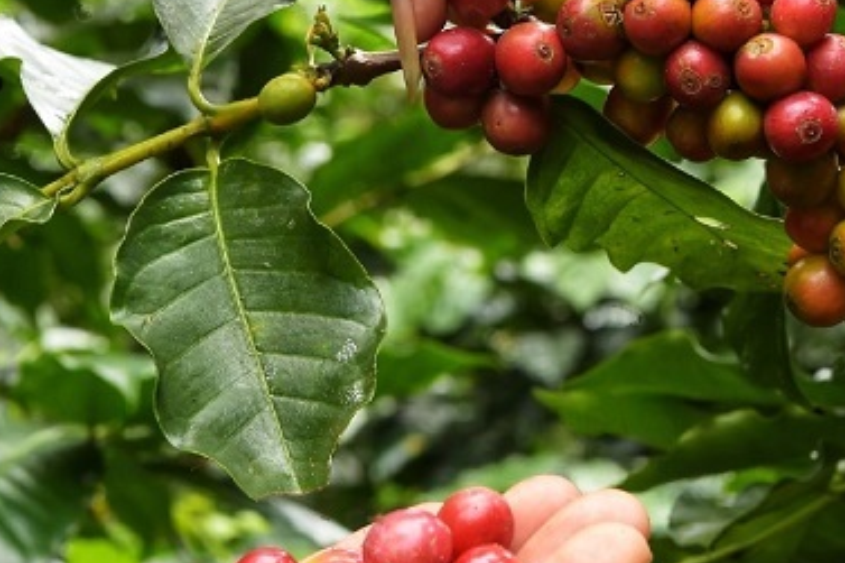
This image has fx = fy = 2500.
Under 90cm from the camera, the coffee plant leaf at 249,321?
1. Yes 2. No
1

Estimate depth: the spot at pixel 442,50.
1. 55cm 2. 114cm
1

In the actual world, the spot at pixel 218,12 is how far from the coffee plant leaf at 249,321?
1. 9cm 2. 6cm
1

